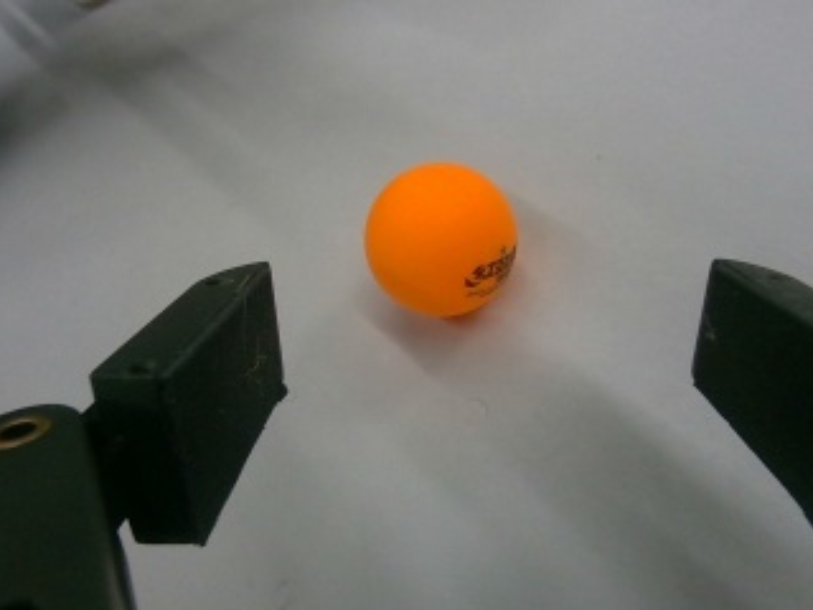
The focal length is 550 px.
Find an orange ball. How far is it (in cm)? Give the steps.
Pixel: (440, 235)
Edge pixels: (388, 185), (494, 291)
Size in pixels = sqrt((494 - 388)**2 + (291 - 185)**2) = 150 px
Actual size ~ 3.7 cm
Distance = focal length * actual size / size in pixels = 550 * 3.7 / 150 = 13.6 cm
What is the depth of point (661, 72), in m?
0.185
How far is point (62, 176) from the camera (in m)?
0.238
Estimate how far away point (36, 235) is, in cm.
22.1
